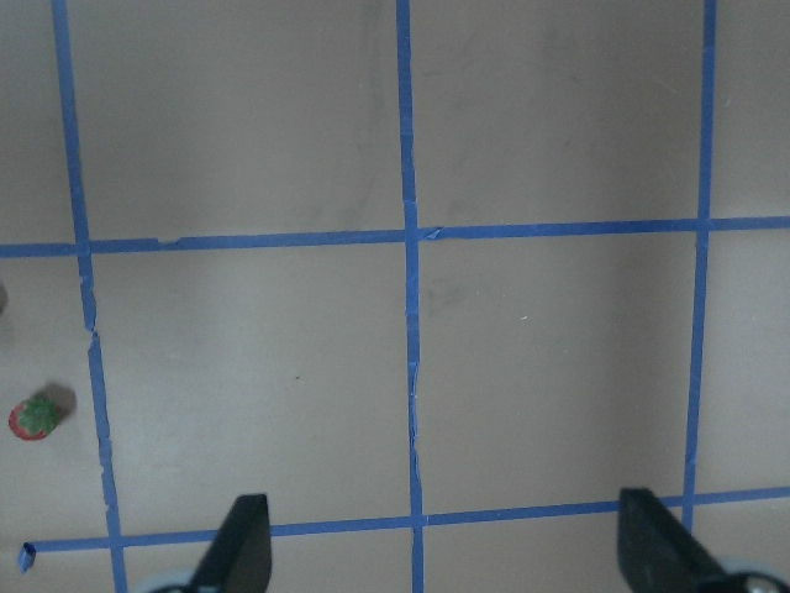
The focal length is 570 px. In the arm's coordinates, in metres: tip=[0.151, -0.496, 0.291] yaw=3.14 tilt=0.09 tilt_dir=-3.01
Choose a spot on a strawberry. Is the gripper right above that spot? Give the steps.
Strawberry: at (33, 419)
Where the gripper would land: (384, 338)
Gap right in the picture ≈ -0.254 m
Gap up in the picture ≈ -0.044 m
Picture right, in the arm's axes = (cos(yaw), sin(yaw)) = (cos(3.14), sin(3.14)) = (-1.000, 0.002)
Picture up, in the arm's axes = (-sin(yaw), cos(yaw)) = (-0.002, -1.000)
Move = gap right × picture right + gap up × picture up = -0.254 × (-1.000, 0.002) + (-0.044) × (-0.002, -1.000) = (0.254, 0.043) m
Target = tip + move = (0.151, -0.496) + (0.254, 0.043) = (0.405, -0.453) m
Distance to move = √(0.254² + 0.043²) = 0.258 m
Lined up (within 0.02 m)? 0.258 ≥ 0.02, so no
